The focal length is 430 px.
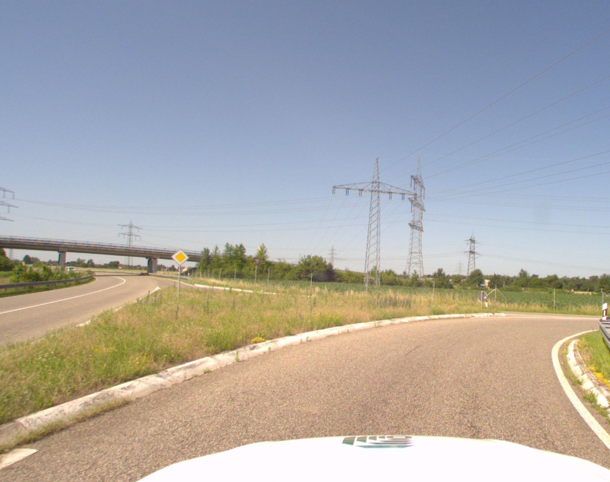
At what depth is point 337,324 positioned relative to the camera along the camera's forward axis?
12.0 meters

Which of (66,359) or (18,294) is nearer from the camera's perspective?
(66,359)

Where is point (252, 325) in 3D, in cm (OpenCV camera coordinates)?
(-114, 193, 998)

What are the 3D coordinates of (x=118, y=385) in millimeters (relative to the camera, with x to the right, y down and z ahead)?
(-2203, 1745, 5466)

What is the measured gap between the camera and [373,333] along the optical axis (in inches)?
454

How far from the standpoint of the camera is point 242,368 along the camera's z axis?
6.85 metres

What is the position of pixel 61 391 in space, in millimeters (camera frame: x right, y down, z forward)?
(-2652, 1674, 5123)

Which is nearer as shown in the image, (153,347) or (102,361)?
(102,361)

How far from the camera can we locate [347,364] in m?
7.29

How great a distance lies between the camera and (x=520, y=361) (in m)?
7.98

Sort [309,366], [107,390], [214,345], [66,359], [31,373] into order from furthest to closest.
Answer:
[214,345] > [309,366] > [66,359] > [31,373] > [107,390]

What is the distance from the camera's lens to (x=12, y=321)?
15832mm

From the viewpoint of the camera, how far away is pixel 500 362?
7.62m

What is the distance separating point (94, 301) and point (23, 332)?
14119 mm

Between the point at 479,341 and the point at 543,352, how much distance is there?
172cm

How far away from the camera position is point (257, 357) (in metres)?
7.74

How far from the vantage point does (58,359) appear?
6.28 metres

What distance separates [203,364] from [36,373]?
2.04 metres

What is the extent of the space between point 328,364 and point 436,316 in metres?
11.5

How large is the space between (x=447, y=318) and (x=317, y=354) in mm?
11440

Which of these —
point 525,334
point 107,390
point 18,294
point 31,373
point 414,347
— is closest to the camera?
point 107,390

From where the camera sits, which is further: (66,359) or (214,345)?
(214,345)

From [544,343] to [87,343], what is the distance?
10.9 metres
